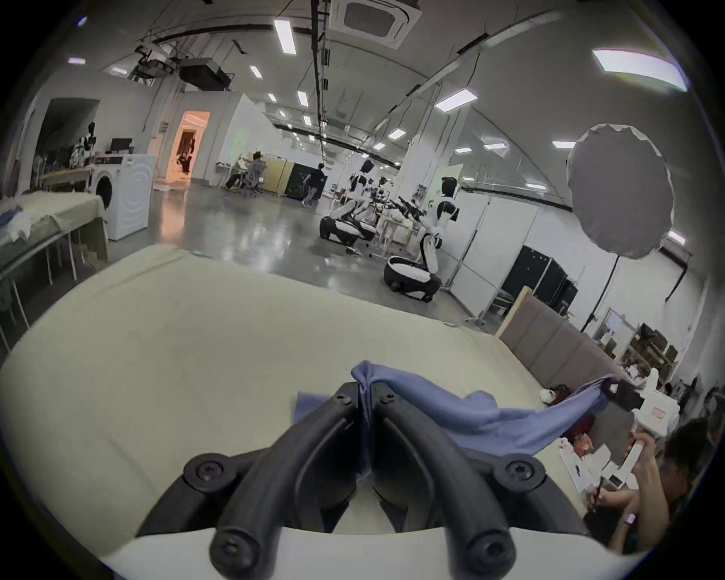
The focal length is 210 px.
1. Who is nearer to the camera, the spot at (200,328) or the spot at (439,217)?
the spot at (200,328)
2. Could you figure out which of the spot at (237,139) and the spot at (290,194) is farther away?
the spot at (290,194)
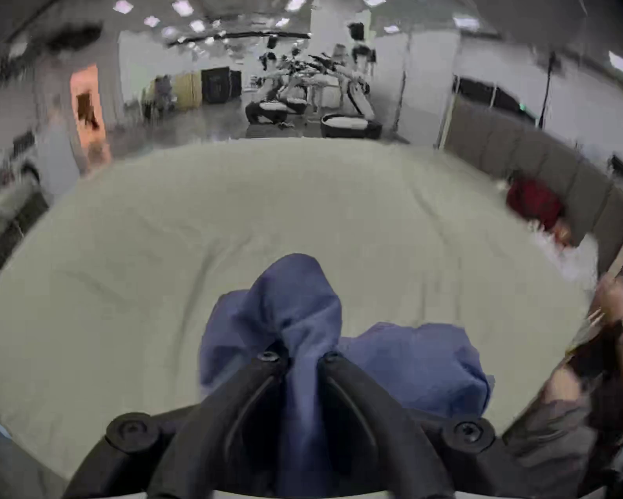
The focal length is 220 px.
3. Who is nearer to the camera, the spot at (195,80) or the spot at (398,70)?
the spot at (398,70)
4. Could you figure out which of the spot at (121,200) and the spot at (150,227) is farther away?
the spot at (121,200)
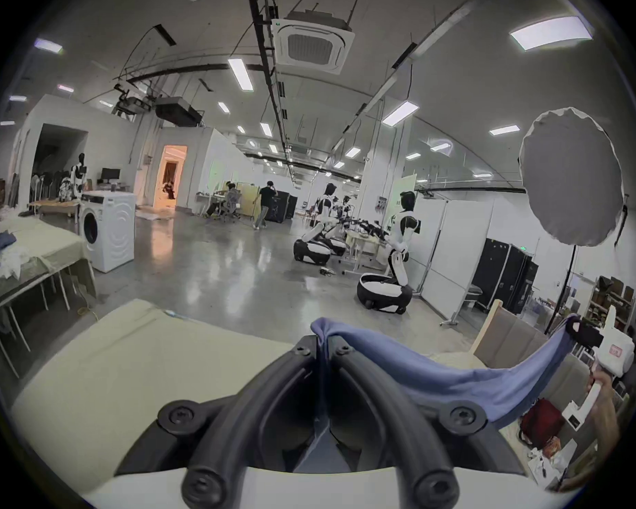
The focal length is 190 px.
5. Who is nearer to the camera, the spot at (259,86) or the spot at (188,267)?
the spot at (188,267)
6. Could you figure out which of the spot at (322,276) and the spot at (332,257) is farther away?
the spot at (332,257)
